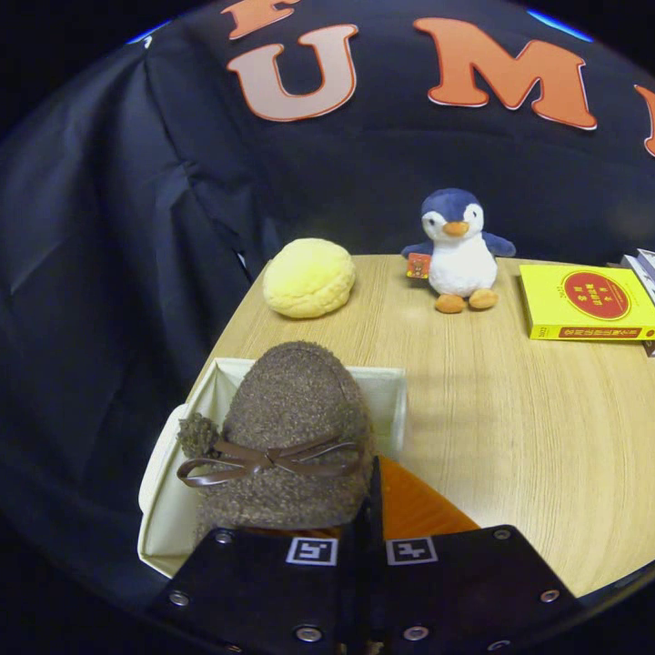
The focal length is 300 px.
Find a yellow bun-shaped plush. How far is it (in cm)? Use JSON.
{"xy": [308, 277], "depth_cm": 47.5}
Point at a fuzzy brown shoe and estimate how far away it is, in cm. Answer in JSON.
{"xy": [292, 428], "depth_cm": 12.7}
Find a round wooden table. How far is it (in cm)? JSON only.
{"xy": [548, 436], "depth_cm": 33.1}
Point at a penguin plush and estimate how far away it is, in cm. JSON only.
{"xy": [460, 249], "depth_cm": 44.5}
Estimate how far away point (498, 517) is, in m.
0.274
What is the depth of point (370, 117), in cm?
45.6
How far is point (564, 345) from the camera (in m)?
0.422
